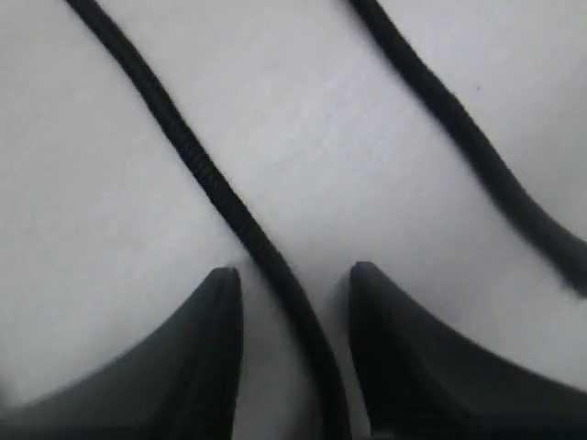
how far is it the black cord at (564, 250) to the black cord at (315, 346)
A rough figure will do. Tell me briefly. Just about 68 mm.
